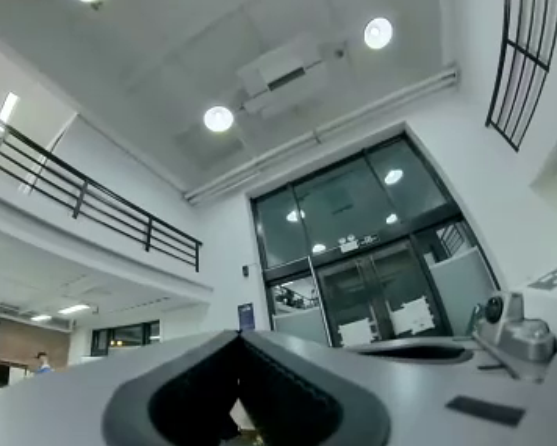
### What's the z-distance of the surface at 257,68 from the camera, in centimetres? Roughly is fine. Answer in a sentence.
From the lens, the surface at 257,68 is about 343 cm away.

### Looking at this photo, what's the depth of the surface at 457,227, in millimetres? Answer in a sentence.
From the lens, the surface at 457,227 is about 3428 mm away.

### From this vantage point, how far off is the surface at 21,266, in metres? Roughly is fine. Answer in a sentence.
From the viewpoint of this photo, the surface at 21,266 is 2.22 m away.

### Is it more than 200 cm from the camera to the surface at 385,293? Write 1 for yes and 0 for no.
1

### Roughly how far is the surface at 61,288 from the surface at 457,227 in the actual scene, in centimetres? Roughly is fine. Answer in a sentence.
The vector from the surface at 61,288 to the surface at 457,227 has a length of 667 cm.

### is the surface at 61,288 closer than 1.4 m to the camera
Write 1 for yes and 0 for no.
0

